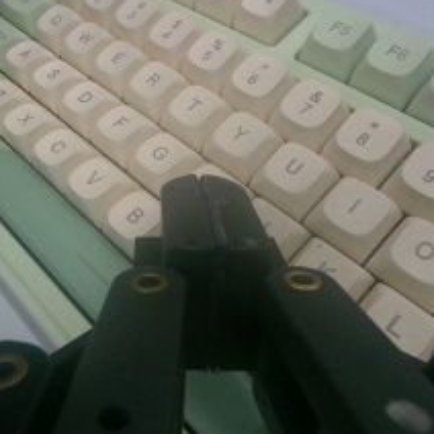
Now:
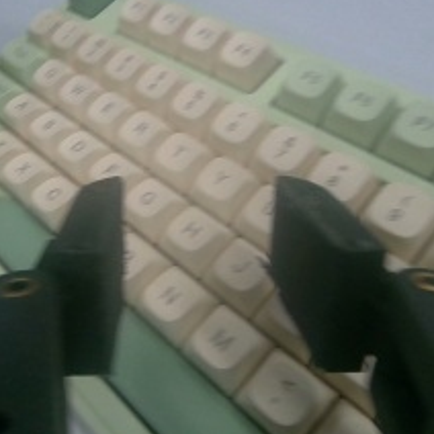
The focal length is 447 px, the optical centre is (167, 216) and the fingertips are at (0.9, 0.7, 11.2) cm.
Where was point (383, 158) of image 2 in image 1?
[416, 117]
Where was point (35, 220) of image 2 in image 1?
[37, 173]
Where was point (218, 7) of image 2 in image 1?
out of view
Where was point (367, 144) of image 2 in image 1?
[400, 101]
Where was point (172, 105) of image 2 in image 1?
[188, 56]
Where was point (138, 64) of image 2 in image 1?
[151, 11]
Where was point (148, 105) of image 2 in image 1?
[161, 55]
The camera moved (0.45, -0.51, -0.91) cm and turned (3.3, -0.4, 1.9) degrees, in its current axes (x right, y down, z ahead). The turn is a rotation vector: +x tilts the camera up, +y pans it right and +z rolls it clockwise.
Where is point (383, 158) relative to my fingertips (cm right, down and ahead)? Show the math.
In image 1: (416, 117)
Lens distortion: small
Without the rotation = (416, 117) rotated by (-3.3, 0.4, -1.9) degrees = (414, 135)
Shift in x = 414 - 383 = 31 px
Pixels from centre = 414 - 167 = 247 px
Depth = (focal length * move right - pixels from centre * move ahead) / shift = (447 * 0.45 - 247 * (-0.91)) / 31 = (201.15 - (-224.77)) / 31 = 425.92 / 31 = 13.7 cm
Right of the camera = (x - centre x) * depth / focal length = (383 - 167) * 13.7 / 447 = 6.6 cm
Down from the camera = (y - centre y) * depth / focal length = (158 - 216) * 13.7 / 447 = -1.8 cm
Offset = (right, down, depth) - fingertips = (6.6, -1.8, 13.7) - (0.9, 0.7, 11.2) = (5.7, -2.5, 2.5) cm
Between the fingers? no
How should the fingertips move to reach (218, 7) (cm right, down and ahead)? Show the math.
In image 1: out of view, so can't triangulate
Depth ≈ 24.4 cm
Right of the camera = (x - centre x) * depth / focal length = (218 - 167) * 24.4 / 447 = 2.8 cm
Down from the camera = (y - centre y) * depth / focal length = (7 - 216) * 24.4 / 447 = -11.4 cm
Offset = (right, down, depth) - fingertips = (2.8, -11.4, 24.4) - (0.9, 0.7, 11.2) = (1.9, -12.1, 13.2) cm
Between the fingers? no
